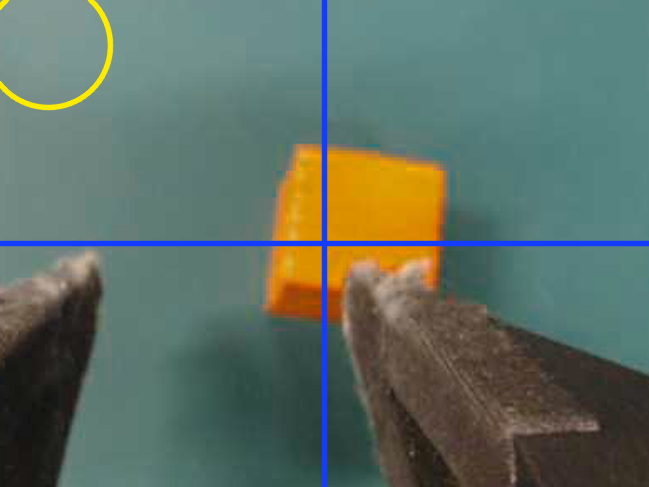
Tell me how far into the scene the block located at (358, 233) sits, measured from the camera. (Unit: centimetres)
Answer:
18.6
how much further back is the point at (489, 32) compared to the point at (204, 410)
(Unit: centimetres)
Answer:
3.2
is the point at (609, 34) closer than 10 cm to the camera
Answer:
No.
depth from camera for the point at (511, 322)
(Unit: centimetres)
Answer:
21.8
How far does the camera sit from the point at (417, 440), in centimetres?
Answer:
13.1
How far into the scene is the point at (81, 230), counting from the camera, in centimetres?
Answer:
20.5
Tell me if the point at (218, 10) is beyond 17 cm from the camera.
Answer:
Yes.
